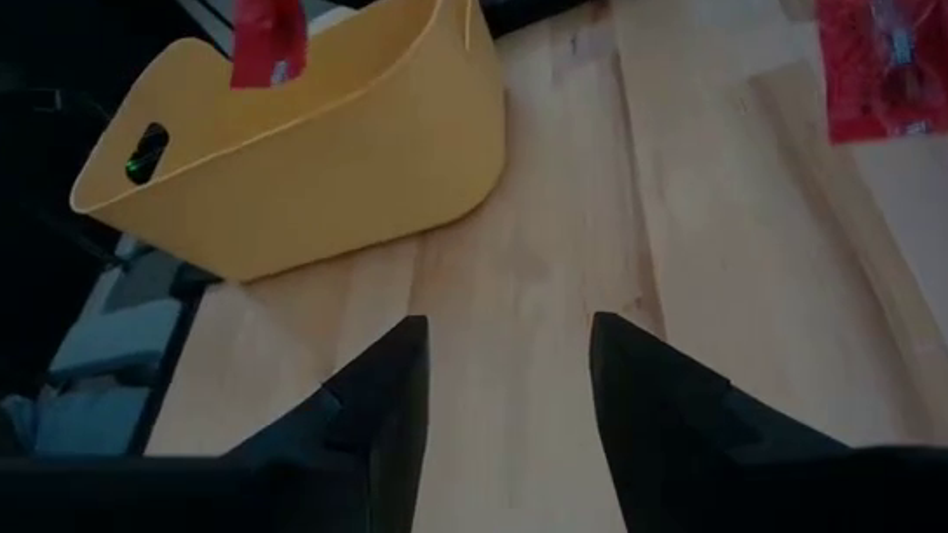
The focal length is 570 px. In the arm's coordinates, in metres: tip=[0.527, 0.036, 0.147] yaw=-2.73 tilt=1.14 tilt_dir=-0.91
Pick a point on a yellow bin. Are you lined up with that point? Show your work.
Yellow bin: pixel (319, 166)
Where the gripper would land if it went straight down: (663, 521)
Error right in the picture ≈ -0.116 m
Error up in the picture ≈ 0.165 m
Picture right, in the arm's axes = (cos(yaw), sin(yaw)) = (cos(-2.73), sin(-2.73)) = (-0.916, -0.400)
Picture up, in the arm's axes = (-sin(yaw), cos(yaw)) = (0.400, -0.916)
Move = error right × picture right + error up × picture up = -0.116 × (-0.916, -0.400) + 0.165 × (0.400, -0.916) = (0.172, -0.105) m
Target = tip + move = (0.527, 0.036) + (0.172, -0.105) = (0.699, -0.069) m
Length of the move = √(0.172² + (-0.105)²) = 0.202 m
Lined up (within 0.02 m)? 0.202 ≥ 0.02, so no
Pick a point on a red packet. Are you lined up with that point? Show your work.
Red packet: pixel (908, 87)
Where the gripper would land if it went straight down: (663, 521)
Error right in the picture ≈ 0.151 m
Error up in the picture ≈ 0.162 m
Picture right, in the arm's axes = (cos(yaw), sin(yaw)) = (cos(-2.73), sin(-2.73)) = (-0.916, -0.400)
Picture up, in the arm's axes = (-sin(yaw), cos(yaw)) = (0.400, -0.916)
Move = error right × picture right + error up × picture up = 0.151 × (-0.916, -0.400) + 0.162 × (0.400, -0.916) = (-0.074, -0.209) m
Target = tip + move = (0.527, 0.036) + (-0.074, -0.209) = (0.453, -0.173) m
Length of the move = √((-0.074)² + (-0.209)²) = 0.222 m
Lined up (within 0.02 m)? 0.222 ≥ 0.02, so no
